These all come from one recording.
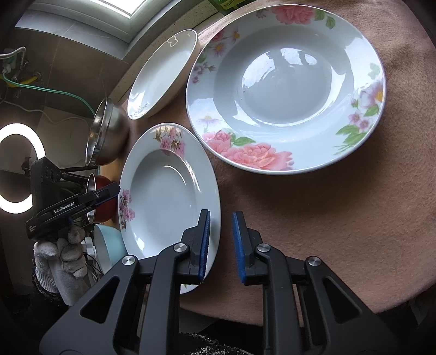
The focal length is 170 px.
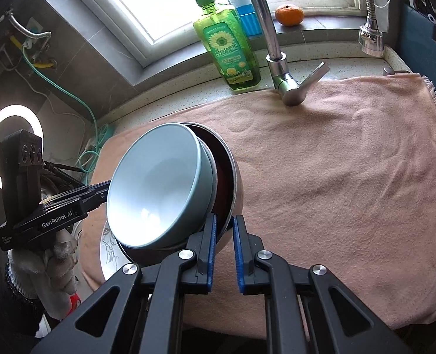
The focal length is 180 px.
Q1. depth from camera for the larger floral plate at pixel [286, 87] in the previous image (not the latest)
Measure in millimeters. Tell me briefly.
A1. I'd say 127 millimetres.

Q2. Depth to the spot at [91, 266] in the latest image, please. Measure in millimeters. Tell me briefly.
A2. Roughly 361 millimetres from the viewpoint.

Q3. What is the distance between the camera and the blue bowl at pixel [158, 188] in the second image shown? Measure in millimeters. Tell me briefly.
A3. 173 millimetres.

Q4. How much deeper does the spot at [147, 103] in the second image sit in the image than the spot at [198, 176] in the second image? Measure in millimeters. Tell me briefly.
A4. The spot at [147, 103] in the second image is farther by 442 millimetres.

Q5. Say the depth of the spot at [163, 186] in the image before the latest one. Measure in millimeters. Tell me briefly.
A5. 199 millimetres or so.

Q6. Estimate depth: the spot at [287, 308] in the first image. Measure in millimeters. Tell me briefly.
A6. I'd say 40 millimetres.

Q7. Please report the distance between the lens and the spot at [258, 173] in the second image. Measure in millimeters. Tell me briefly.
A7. Approximately 268 millimetres.

